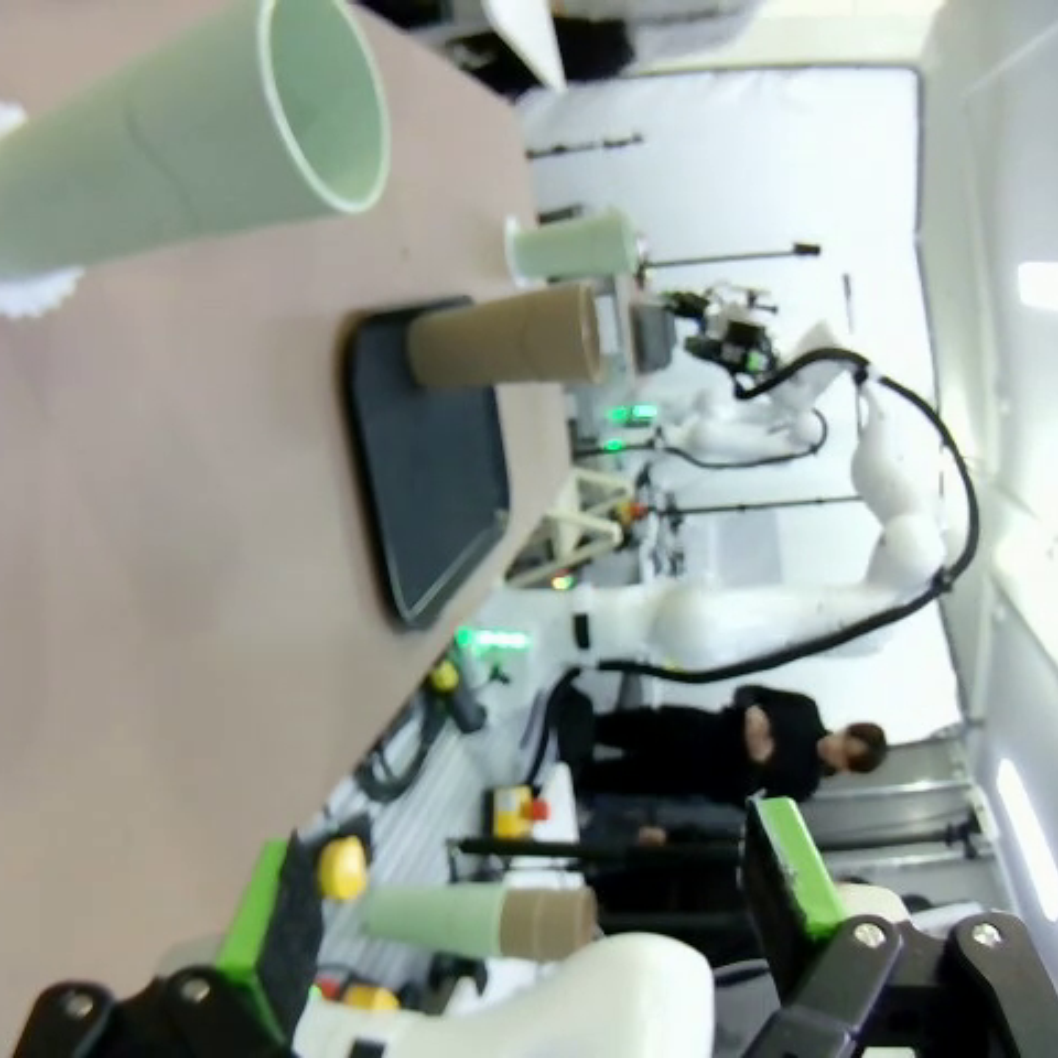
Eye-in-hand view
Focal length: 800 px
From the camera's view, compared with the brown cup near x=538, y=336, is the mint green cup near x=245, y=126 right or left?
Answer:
left
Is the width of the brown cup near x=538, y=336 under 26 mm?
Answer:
No
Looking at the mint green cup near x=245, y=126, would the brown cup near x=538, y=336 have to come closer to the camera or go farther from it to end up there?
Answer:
closer
